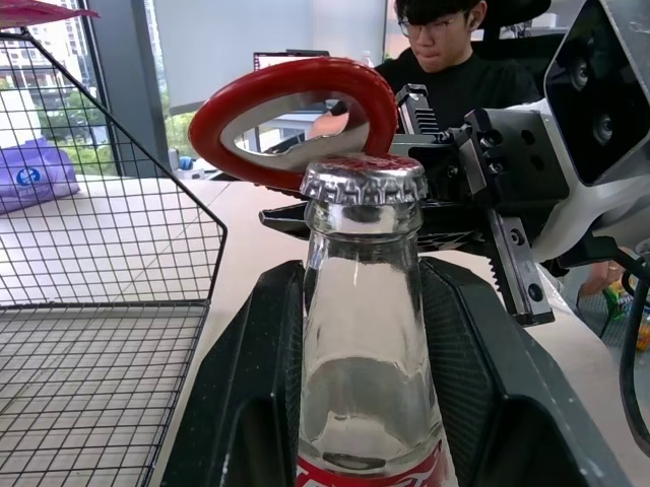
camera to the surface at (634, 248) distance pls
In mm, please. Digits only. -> 162
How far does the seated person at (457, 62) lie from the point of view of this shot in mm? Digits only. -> 919
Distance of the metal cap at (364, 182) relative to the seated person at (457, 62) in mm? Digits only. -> 986
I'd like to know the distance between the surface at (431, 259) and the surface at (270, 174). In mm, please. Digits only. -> 44
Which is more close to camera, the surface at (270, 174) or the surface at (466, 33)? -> surface at (270, 174)
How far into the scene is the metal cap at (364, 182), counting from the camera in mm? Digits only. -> 74
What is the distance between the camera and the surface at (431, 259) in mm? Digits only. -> 94
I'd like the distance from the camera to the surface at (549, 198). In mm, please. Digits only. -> 137
